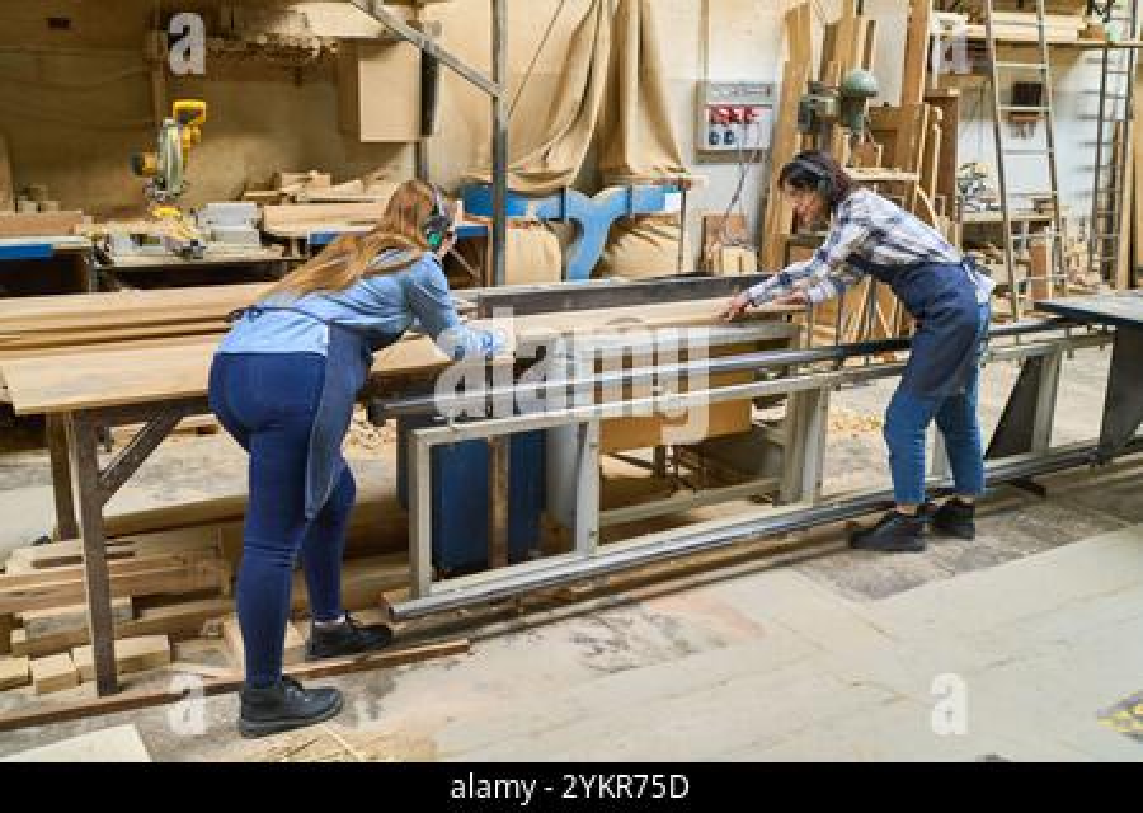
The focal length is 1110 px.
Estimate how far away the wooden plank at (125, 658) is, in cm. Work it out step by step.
Edge pixels: (73, 664), (171, 647)
True span ≈ 25.4 cm
Span in the image = sqrt((171 - 73)^2 + (664 - 647)^2) = 99 px
Distance from the camera = focal length * true span / span in the image = 1110 * 25.4 / 99 = 284.8 cm
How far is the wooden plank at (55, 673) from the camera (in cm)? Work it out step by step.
Edge pixels: (31, 684), (78, 673)
True span ≈ 12.1 cm
Span in the image = sqrt((78 - 31)^2 + (684 - 673)^2) = 48 px
Distance from the camera = focal length * true span / span in the image = 1110 * 12.1 / 48 = 279.8 cm
